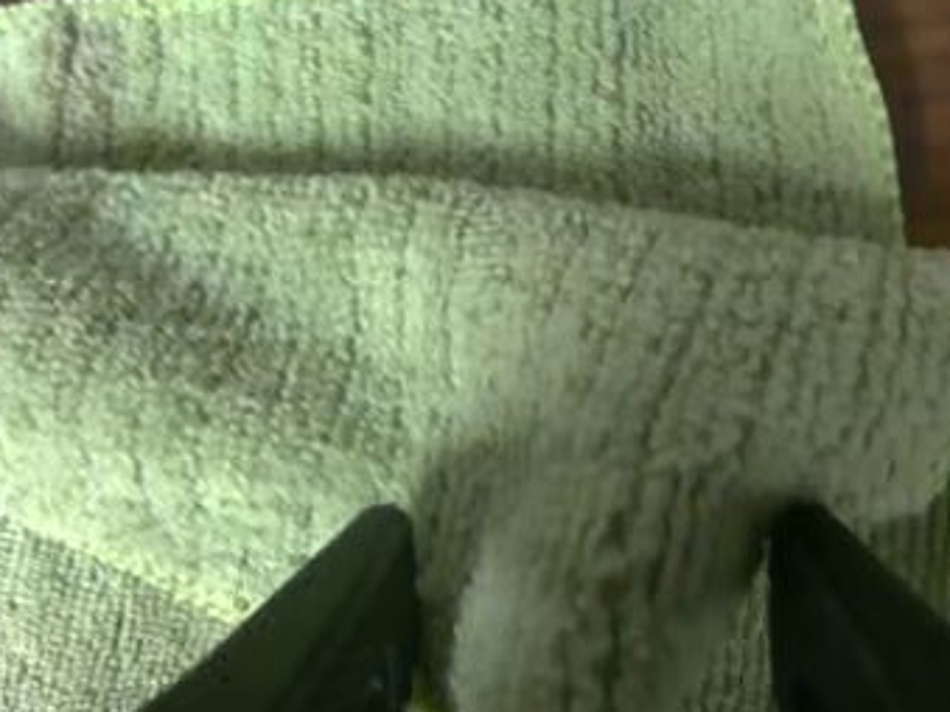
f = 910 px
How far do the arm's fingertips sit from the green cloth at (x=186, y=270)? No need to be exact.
0.07 meters, roughly.
